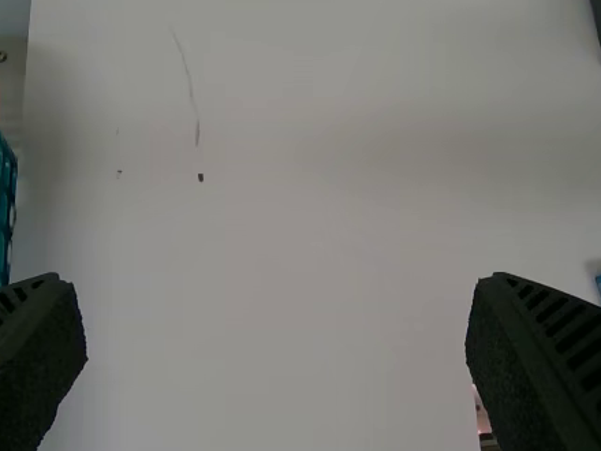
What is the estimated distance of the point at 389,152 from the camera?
41.9 cm

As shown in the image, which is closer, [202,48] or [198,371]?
[198,371]

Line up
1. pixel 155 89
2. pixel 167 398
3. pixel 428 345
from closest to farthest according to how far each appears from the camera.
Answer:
pixel 167 398 → pixel 428 345 → pixel 155 89

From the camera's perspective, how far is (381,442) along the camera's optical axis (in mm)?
352

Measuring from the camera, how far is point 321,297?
0.378 metres

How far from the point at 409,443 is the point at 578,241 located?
0.680 feet

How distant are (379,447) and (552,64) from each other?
13.85 inches

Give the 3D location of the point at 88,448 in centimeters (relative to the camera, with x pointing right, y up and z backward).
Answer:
(-13.4, -14.1, -33.3)

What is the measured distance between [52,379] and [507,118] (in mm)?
421

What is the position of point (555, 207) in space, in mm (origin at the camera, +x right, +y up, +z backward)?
(204, 15, -420)

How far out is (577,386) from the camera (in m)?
0.078

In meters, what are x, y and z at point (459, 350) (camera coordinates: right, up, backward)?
(0.114, -0.090, -0.376)

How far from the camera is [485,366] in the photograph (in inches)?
4.08

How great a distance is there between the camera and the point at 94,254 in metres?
0.371

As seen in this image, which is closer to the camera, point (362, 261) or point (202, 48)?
point (362, 261)

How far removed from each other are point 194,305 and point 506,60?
0.331 metres

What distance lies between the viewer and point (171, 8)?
43.8 centimetres

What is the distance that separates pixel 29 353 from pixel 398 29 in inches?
16.95

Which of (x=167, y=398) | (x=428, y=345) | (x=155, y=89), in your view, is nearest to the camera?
(x=167, y=398)

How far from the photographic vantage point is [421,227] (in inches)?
15.85

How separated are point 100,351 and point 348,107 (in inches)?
10.16

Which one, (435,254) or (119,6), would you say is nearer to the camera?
(435,254)

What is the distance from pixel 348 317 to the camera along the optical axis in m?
0.375
